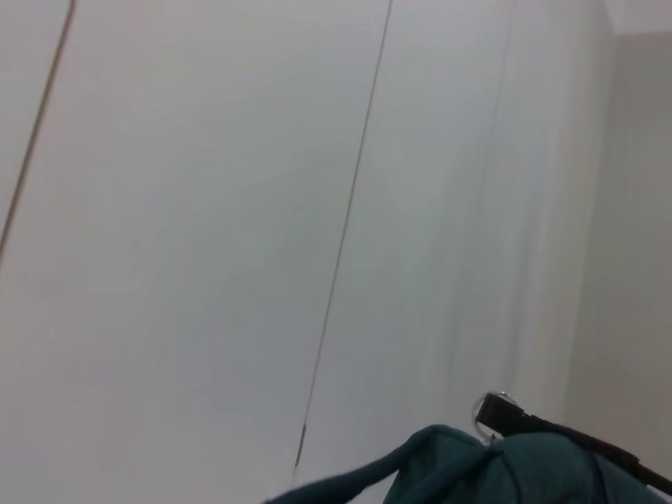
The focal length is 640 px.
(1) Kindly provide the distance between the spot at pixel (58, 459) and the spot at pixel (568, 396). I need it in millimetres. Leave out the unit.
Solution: 1334
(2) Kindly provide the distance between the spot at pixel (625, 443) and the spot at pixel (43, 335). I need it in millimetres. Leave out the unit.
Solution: 1375
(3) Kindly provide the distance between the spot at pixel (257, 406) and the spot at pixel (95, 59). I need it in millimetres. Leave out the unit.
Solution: 347
